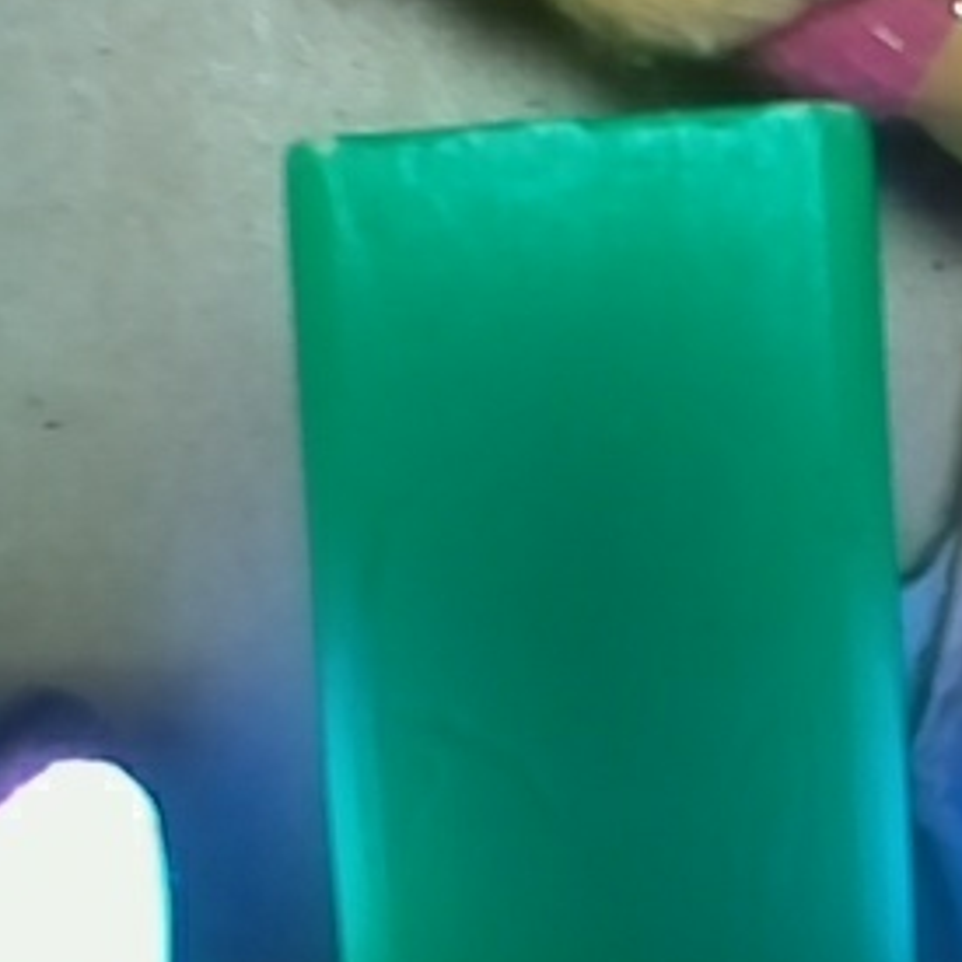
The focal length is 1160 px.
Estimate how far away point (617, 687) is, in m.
0.054
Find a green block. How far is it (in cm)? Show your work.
Pixel: (589, 341)
Endpoints: (320, 673), (896, 641)
Size in the image = √((896 − 320)² + (673 − 641)²) = 577 px
Actual size ≈ 2.8 cm
Distance = focal length × actual size ÷ size in the image = 1160 × 2.8 ÷ 577 = 5.6 cm
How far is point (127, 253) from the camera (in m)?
0.068
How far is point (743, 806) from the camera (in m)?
0.054
